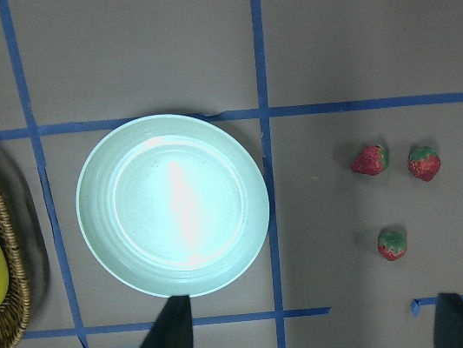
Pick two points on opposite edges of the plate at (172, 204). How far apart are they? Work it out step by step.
Real size: about 19.8 cm
Edges: (76, 206), (268, 206)
Size in pixels = 268 - 76 = 192 px
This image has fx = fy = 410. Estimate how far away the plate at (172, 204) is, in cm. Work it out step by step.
Depth = focal length * real size / size in pixels = 410 * 19.8 / 192 = 42.3 cm
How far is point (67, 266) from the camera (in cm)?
45.9
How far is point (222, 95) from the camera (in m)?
0.413
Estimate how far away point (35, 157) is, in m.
0.423
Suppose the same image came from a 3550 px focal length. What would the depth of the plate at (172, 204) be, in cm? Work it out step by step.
Depth = focal length * real size / size in pixels = 3550 * 19.8 / 192 = 366.1 cm
